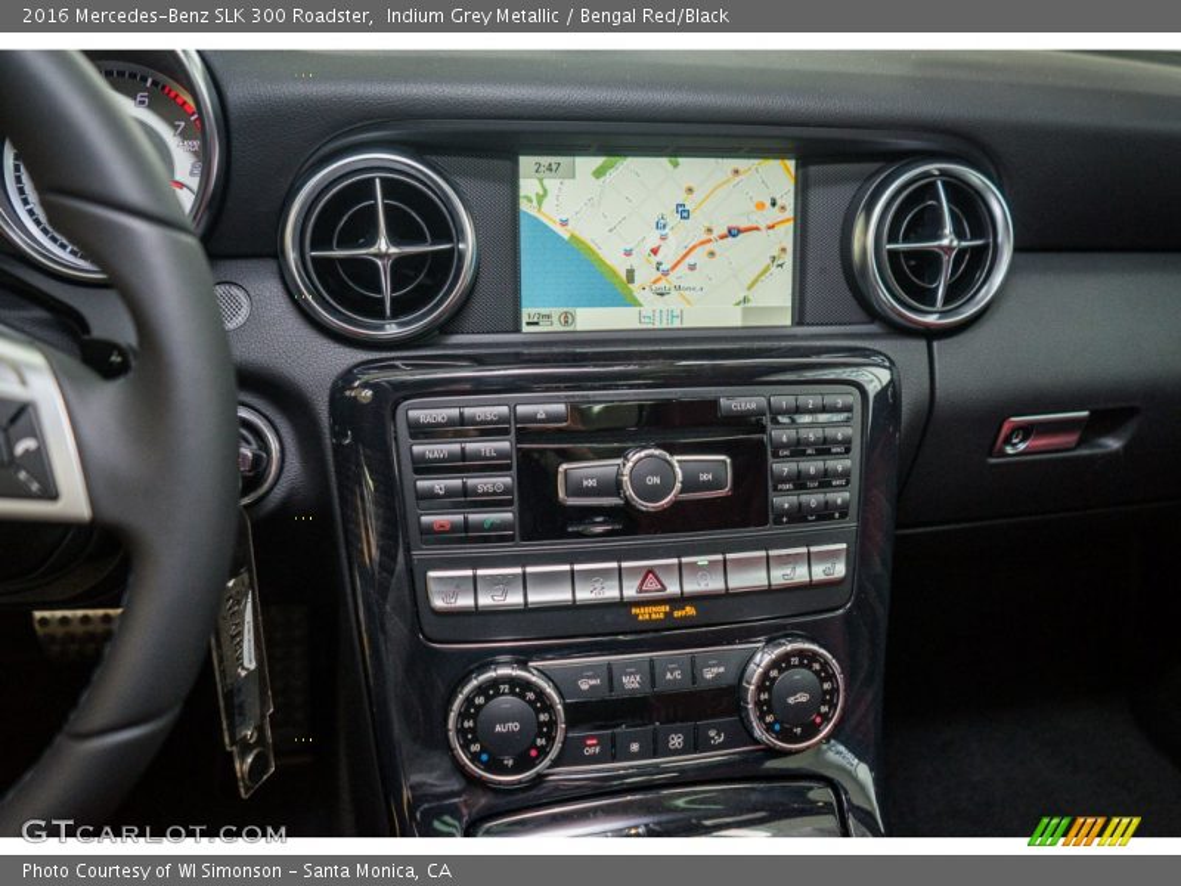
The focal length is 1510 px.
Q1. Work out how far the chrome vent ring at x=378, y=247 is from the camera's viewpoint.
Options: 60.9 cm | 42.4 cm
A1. 60.9 cm

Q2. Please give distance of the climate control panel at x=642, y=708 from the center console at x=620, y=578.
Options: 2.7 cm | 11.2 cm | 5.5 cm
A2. 5.5 cm

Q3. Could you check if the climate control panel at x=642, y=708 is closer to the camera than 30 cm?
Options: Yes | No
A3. No

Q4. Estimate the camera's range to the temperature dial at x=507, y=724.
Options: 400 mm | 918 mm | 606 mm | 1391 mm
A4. 606 mm

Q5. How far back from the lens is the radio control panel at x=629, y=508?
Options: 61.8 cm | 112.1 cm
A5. 61.8 cm

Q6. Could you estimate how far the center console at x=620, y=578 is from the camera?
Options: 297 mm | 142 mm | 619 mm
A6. 619 mm

